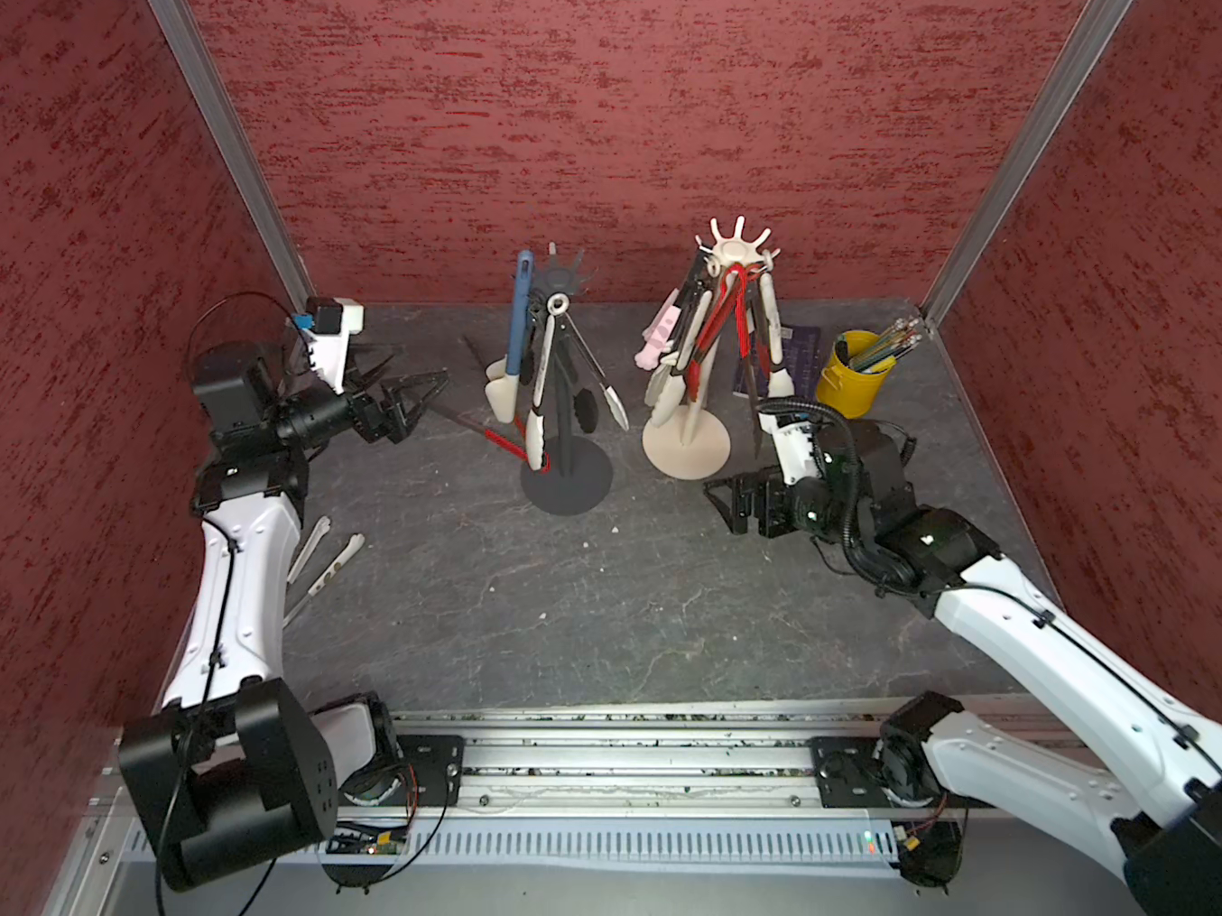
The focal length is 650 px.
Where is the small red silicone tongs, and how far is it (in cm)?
(739, 272), 70.5 cm
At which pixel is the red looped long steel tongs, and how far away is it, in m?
(748, 274), 0.722 m
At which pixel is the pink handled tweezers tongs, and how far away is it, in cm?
(657, 338), 80.0 cm
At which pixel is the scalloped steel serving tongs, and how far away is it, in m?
(667, 383), 0.822 m
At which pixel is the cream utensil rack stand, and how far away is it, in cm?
(686, 444), 103.8 cm
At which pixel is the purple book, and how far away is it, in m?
(802, 349), 1.160 m
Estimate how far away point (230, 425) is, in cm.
58.2
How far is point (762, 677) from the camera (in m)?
0.829
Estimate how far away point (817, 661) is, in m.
0.839
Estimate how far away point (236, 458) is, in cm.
60.0
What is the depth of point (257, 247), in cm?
110.4
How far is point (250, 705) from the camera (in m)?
0.402
